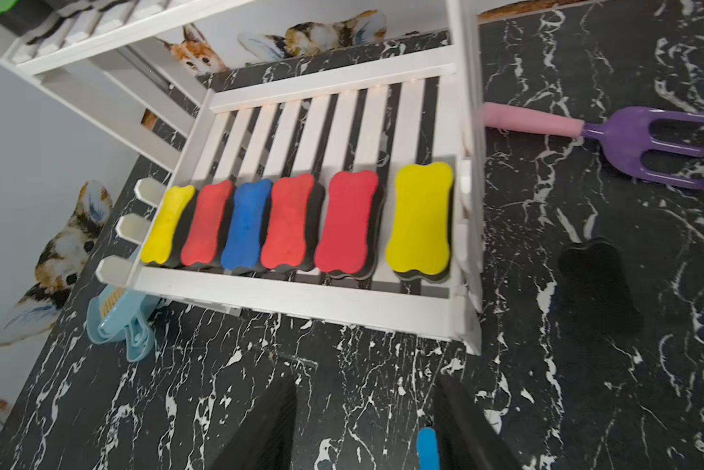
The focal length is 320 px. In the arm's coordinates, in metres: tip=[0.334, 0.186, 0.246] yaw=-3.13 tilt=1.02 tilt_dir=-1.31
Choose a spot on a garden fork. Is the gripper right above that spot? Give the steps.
Garden fork: at (626, 141)
Going straight down, the gripper lands at: (464, 398)
Error right in the image ≈ 0.180 m
Error up in the image ≈ 0.203 m
Image right, in the arm's axes = (cos(yaw), sin(yaw)) = (cos(-3.13), sin(-3.13)) = (-1.000, -0.012)
Image up, in the arm's axes = (-sin(yaw), cos(yaw)) = (0.012, -1.000)
Move = error right × image right + error up × image up = 0.180 × (-1.000, -0.012) + 0.203 × (0.012, -1.000) = (-0.178, -0.205) m
Goal = tip + move = (0.334, 0.186) + (-0.178, -0.205) = (0.156, -0.019) m
Distance to move = √((-0.178)² + (-0.205)²) = 0.271 m
Lined up (within 0.02 m)? 0.271 ≥ 0.02, so no
